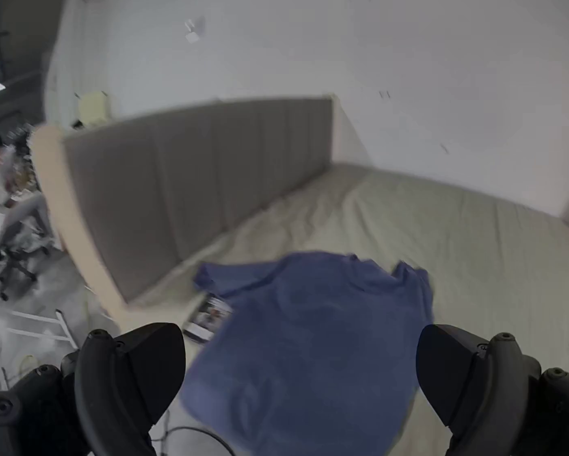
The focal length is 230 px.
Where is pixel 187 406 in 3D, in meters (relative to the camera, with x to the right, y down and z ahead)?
(-0.146, 0.259, 0.252)

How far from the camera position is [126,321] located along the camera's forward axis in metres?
0.376

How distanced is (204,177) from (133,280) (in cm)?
27.9

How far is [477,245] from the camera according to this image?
1.684 ft

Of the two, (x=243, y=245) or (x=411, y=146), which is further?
(x=411, y=146)

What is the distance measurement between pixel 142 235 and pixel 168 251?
0.079 metres

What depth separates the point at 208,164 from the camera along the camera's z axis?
0.511 m

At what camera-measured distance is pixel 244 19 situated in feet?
3.434

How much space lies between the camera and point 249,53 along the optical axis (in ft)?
3.793

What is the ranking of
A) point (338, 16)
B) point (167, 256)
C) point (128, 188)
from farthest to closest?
point (338, 16)
point (167, 256)
point (128, 188)

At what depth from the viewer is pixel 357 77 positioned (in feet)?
3.132

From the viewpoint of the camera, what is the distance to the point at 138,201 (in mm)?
386

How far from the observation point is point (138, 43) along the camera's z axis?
5.222 ft

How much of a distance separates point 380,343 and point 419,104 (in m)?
1.061

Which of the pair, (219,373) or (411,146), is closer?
(219,373)

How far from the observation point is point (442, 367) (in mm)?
61

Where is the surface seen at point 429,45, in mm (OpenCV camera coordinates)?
(650, -839, 693)

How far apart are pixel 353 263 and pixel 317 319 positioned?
0.156 m

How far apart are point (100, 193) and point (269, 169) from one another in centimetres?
50.6

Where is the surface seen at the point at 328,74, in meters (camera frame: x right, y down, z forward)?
(0.220, -0.803, 1.017)

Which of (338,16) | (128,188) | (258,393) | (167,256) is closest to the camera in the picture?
(258,393)

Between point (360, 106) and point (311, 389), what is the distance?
1184mm

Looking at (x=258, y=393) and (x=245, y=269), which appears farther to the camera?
(x=245, y=269)
